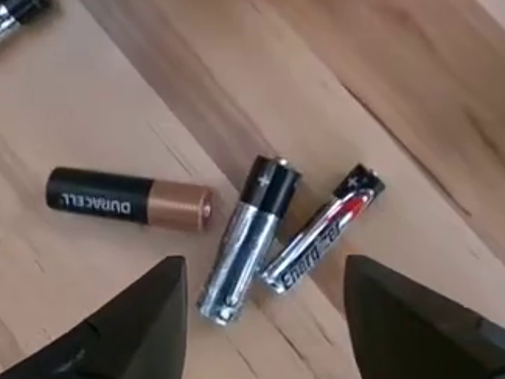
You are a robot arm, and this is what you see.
1. Teleop here, how wide is the silver-black battery at 272,179 so I can set the jaws?
1.3 centimetres.
2. Check the length of the silver-black battery at 272,179.
5.0 centimetres.
